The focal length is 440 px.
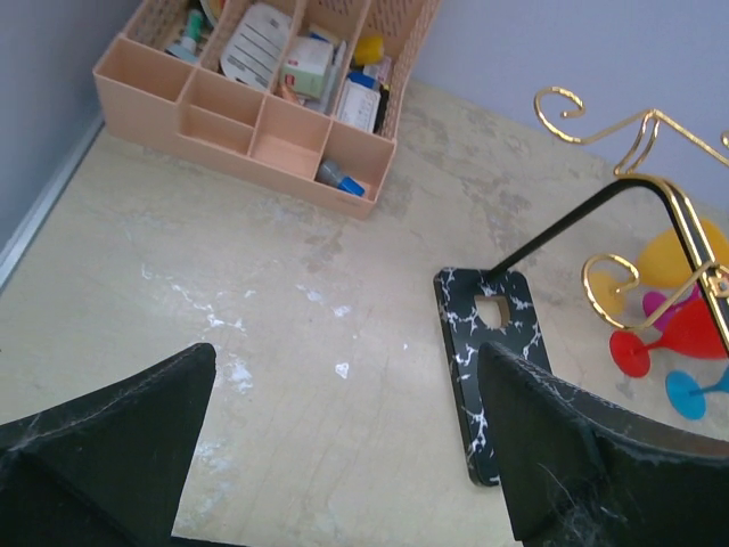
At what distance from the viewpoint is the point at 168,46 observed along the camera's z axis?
1.885ft

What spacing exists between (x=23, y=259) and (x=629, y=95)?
34.60 inches

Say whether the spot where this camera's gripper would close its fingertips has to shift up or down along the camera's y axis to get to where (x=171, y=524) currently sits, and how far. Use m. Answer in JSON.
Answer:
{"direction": "down", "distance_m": 0.040}

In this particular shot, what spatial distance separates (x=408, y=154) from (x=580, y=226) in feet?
1.05

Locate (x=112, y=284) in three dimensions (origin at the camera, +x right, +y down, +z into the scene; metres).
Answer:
(-0.263, 0.007, 0.448)

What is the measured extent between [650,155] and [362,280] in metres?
0.65

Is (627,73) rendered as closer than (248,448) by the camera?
No

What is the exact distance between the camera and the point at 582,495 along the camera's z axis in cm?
7.9

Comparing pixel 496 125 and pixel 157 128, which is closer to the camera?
pixel 157 128

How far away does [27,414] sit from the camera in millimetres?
381

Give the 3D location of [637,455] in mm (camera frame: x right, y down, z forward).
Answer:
(39, 26, 63)

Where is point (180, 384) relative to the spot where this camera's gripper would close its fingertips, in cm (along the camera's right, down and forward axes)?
(-4.3, 0.4, -2.9)

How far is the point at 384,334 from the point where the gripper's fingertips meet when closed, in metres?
0.39

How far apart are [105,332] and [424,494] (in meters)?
0.36

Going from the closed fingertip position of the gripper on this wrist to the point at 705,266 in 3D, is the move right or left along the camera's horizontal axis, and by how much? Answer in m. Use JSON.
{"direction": "right", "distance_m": 0.256}

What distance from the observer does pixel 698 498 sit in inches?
2.05

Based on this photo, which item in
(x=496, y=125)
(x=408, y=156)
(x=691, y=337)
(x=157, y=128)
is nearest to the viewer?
(x=157, y=128)

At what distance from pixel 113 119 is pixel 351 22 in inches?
14.81

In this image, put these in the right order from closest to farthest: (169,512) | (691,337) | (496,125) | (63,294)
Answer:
1. (169,512)
2. (63,294)
3. (691,337)
4. (496,125)

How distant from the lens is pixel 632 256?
29.63 inches

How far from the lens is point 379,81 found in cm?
67.9

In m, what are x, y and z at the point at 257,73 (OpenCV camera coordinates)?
(-0.153, -0.277, 0.599)

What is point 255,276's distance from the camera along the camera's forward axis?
505 millimetres

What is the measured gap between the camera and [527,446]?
0.10 m

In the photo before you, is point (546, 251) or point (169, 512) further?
point (546, 251)

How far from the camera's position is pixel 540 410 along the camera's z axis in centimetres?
9.7

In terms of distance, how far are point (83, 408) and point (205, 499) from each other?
37.0 centimetres
